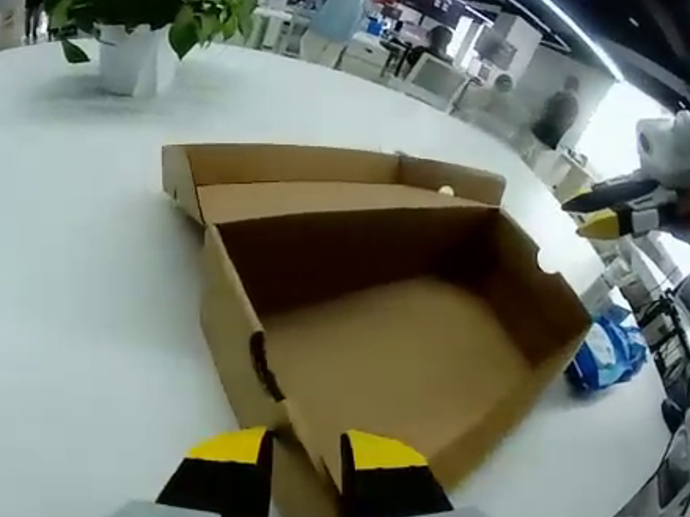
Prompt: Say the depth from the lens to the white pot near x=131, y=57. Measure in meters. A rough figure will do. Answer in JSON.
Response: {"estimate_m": 0.35}

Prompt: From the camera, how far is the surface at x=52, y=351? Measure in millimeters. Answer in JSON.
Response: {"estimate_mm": 143}

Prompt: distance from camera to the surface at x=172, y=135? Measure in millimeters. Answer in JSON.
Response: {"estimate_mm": 355}

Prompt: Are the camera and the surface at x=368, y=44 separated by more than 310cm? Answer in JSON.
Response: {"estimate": false}

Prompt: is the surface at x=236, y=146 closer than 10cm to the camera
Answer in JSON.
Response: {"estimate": false}

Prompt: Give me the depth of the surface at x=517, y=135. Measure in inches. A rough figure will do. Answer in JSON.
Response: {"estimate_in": 112}

